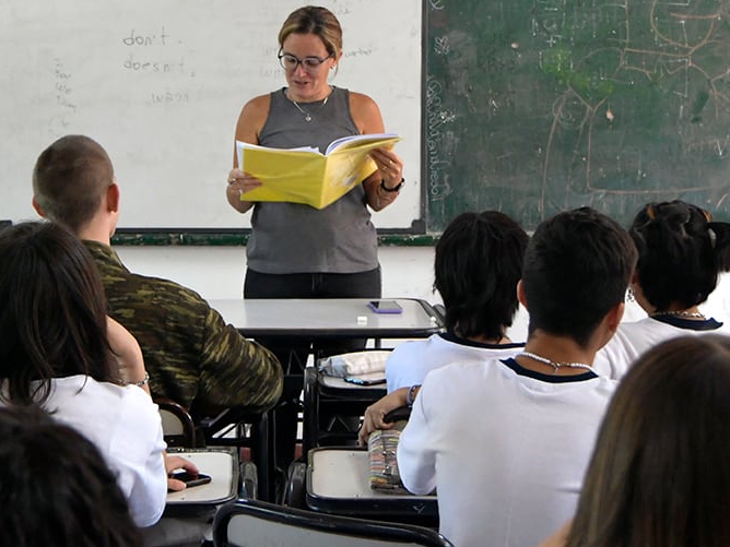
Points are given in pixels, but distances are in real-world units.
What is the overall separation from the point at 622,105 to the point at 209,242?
1769mm

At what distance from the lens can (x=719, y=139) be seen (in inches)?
194

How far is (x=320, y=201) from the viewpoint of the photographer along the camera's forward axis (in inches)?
145

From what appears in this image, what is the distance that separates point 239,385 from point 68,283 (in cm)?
102

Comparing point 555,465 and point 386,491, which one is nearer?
point 555,465

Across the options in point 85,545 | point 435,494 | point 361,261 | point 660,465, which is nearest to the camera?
point 85,545

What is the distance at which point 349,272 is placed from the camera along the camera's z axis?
4.12 metres

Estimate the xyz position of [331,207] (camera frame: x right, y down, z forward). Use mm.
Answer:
(-115, -223, 4051)

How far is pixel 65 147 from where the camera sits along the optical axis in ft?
9.13

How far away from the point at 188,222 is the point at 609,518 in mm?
4060

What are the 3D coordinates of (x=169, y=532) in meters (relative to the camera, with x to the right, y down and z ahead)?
(-0.37, 0.49, 2.21)

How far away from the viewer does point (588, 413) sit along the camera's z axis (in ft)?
6.05

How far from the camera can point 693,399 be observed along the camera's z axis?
100 cm

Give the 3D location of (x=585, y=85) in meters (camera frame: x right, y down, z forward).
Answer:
(0.88, -0.76, 4.90)

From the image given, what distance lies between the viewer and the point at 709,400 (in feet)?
3.27

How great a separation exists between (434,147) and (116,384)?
3.09m

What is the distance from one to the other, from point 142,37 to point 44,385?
3175mm

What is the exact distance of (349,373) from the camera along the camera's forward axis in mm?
3177

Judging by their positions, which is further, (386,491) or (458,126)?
(458,126)

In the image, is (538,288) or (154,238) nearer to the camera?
(538,288)

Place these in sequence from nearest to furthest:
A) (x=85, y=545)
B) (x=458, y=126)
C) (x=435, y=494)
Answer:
(x=85, y=545) < (x=435, y=494) < (x=458, y=126)

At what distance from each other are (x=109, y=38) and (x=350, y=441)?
2285 millimetres

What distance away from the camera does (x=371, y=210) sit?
4.15 m
